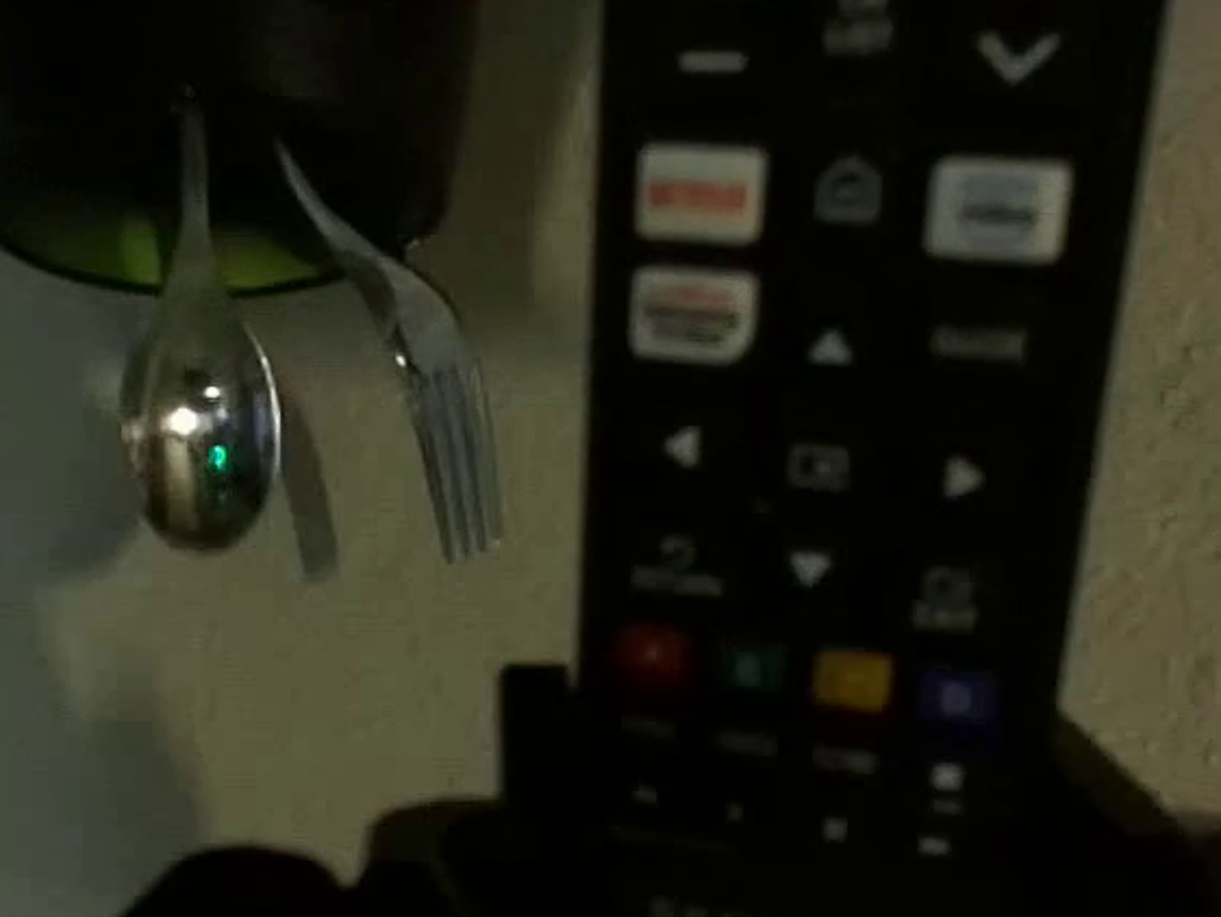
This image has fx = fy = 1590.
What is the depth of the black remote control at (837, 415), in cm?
12.9
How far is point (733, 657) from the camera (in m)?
0.143
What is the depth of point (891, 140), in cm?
12.4
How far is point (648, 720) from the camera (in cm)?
14.8
